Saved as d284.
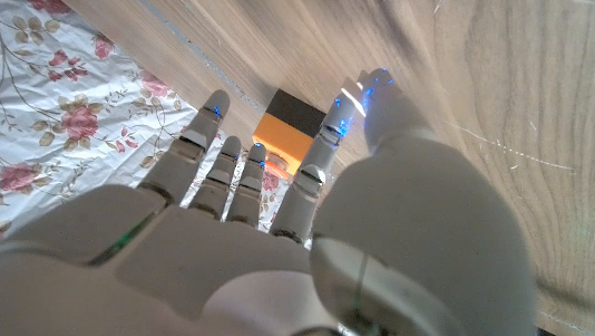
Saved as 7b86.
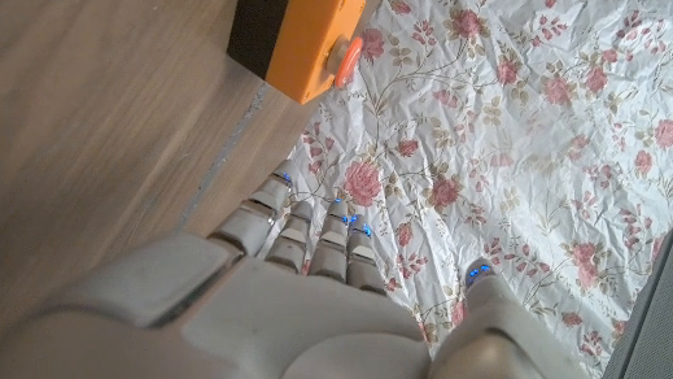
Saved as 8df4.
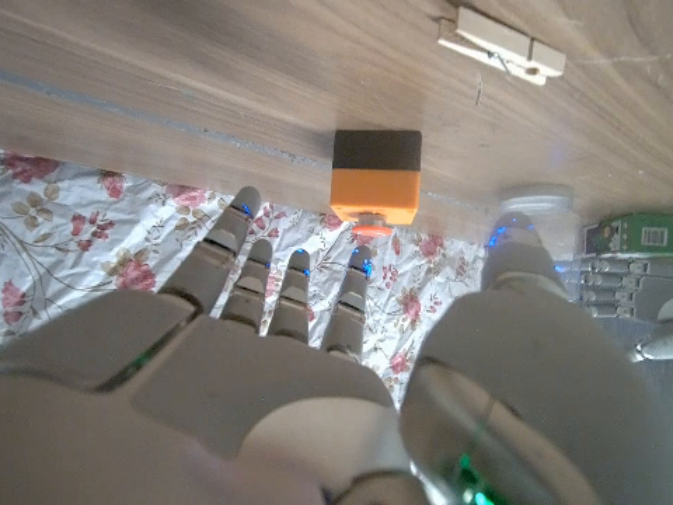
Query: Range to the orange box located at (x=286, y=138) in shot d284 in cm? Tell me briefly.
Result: I'd say 27.9 cm.
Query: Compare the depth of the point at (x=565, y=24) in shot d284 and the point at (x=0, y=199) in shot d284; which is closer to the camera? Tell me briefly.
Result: The point at (x=565, y=24) in shot d284, I think.
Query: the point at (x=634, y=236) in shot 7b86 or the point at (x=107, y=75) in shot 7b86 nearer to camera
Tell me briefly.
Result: It looks like the point at (x=107, y=75) in shot 7b86 is nearer.
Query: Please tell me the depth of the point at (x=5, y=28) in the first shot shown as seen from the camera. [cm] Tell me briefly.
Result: Close to 37.3 cm.
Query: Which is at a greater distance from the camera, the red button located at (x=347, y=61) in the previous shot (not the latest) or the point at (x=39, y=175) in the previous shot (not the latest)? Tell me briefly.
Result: The red button located at (x=347, y=61) in the previous shot (not the latest), I'd say.
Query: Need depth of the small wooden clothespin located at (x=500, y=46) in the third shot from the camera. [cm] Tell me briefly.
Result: About 16.1 cm.
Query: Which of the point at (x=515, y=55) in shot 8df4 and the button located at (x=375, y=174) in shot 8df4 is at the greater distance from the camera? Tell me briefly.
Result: The more distant is the button located at (x=375, y=174) in shot 8df4.
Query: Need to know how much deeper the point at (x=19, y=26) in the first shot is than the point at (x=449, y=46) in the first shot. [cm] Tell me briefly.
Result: By about 23.0 cm.
